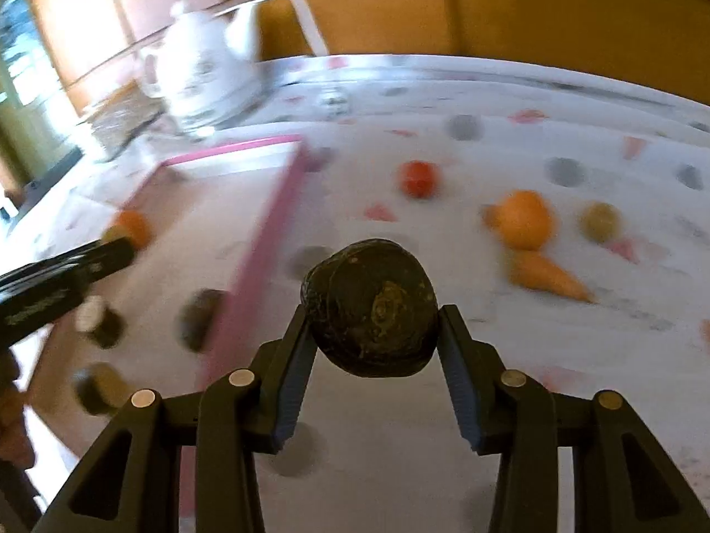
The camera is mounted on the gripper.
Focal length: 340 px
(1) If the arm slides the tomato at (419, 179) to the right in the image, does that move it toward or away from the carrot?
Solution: toward
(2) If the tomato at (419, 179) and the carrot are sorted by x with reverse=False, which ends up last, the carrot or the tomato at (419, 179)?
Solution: the carrot
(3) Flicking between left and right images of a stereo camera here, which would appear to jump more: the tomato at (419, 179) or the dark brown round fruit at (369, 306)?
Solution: the dark brown round fruit
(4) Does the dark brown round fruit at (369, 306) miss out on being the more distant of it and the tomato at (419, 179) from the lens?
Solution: yes
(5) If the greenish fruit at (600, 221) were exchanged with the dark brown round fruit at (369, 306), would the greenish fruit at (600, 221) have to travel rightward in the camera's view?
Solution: no
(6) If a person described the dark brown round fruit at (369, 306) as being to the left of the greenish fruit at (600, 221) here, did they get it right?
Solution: yes
